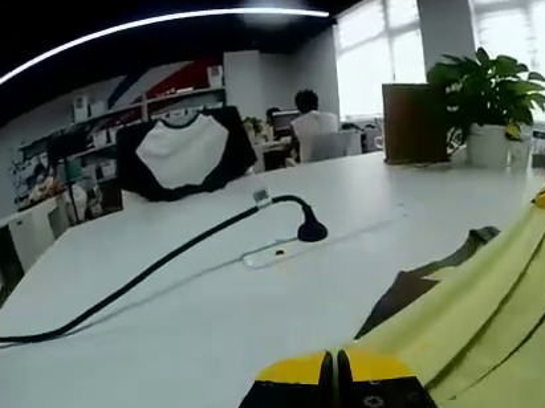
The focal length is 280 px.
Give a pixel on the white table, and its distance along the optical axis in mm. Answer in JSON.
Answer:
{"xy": [143, 363], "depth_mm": 171}

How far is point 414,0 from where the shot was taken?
2.208 meters

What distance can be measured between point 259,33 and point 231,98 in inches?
51.32

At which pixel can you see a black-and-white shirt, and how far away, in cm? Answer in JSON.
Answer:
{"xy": [186, 151], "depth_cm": 89.3}

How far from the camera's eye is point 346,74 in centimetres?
373.3

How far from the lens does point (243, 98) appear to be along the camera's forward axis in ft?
15.785

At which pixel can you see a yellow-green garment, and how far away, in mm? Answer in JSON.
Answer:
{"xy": [528, 310], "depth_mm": 116}

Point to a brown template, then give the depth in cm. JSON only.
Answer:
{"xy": [415, 284], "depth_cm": 19.7}

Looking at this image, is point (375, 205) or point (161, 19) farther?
point (161, 19)

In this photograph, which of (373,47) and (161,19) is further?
(373,47)

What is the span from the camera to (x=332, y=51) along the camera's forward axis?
3862mm

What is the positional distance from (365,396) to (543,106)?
94.8 cm

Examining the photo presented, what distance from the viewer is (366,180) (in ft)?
1.997

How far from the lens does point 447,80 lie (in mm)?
650

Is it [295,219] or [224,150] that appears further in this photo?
[224,150]

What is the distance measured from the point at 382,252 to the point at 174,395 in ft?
0.784

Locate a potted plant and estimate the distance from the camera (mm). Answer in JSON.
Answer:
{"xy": [488, 111], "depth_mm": 571}

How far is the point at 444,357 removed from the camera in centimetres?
10.8

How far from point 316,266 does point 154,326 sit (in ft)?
0.554

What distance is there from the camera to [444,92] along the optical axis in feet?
2.244

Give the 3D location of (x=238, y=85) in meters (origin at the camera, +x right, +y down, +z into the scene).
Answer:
(-0.712, -2.142, 4.754)

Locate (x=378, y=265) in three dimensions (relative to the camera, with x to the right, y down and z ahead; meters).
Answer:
(0.102, 0.060, 0.251)

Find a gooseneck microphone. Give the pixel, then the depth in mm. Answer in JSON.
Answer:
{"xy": [309, 228], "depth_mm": 333}
